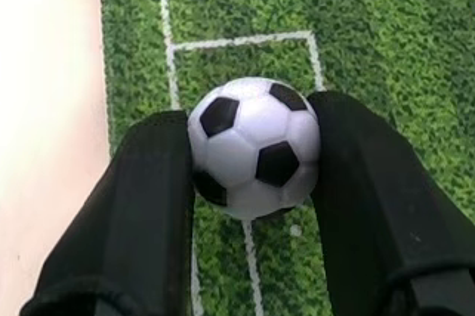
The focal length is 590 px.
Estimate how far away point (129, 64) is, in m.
0.123
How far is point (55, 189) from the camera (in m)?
0.115
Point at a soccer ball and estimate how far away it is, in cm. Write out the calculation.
Position in the image: (255, 145)
Edge pixels: (246, 77), (265, 216)
Apparent size = √((265 − 246)² + (216 − 77)²) = 140 px
Physical size ≈ 2.2 cm
Depth = focal length × physical size ÷ apparent size = 590 × 2.2 ÷ 140 = 9.3 cm
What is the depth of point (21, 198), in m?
0.114
